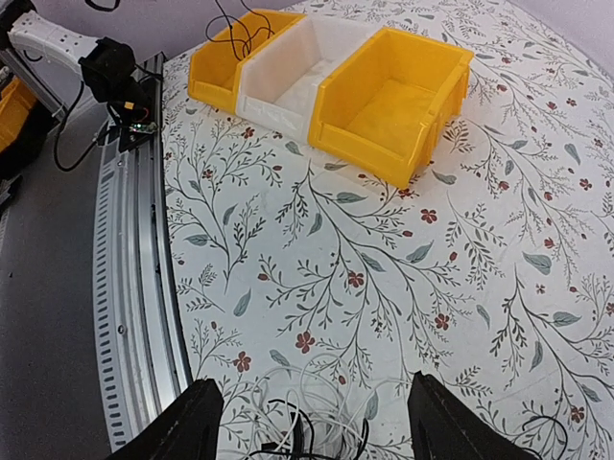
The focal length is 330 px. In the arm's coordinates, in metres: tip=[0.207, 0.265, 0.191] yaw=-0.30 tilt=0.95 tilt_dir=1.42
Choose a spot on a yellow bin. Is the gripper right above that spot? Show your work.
Yellow bin: at (387, 103)
Where the gripper would land: (359, 389)
Gap right in the image ≈ 0.065 m
Gap up in the image ≈ 0.320 m
Image right, in the arm's axes = (cos(yaw), sin(yaw)) = (cos(-0.30), sin(-0.30)) = (0.955, -0.296)
Image up, in the arm's axes = (-sin(yaw), cos(yaw)) = (0.296, 0.955)
Move = gap right × image right + gap up × image up = 0.065 × (0.955, -0.296) + 0.320 × (0.296, 0.955) = (0.157, 0.286) m
New position = tip + move = (0.207, 0.265) + (0.157, 0.286) = (0.364, 0.551) m
Distance to move = √(0.157² + 0.286²) = 0.326 m
Lined up (within 0.02 m)? 0.326 ≥ 0.02, so no
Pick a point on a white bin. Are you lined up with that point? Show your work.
White bin: at (282, 77)
Where the gripper would land: (359, 389)
Gap right in the image ≈ -0.066 m
Gap up in the image ≈ 0.385 m
Image right, in the arm's axes = (cos(yaw), sin(yaw)) = (cos(-0.30), sin(-0.30)) = (0.955, -0.296)
Image up, in the arm's axes = (-sin(yaw), cos(yaw)) = (0.296, 0.955)
Move = gap right × image right + gap up × image up = -0.066 × (0.955, -0.296) + 0.385 × (0.296, 0.955) = (0.051, 0.387) m
New position = tip + move = (0.207, 0.265) + (0.051, 0.387) = (0.258, 0.652) m
Distance to move = √(0.051² + 0.387²) = 0.390 m
Lined up (within 0.02 m)? 0.390 ≥ 0.02, so no
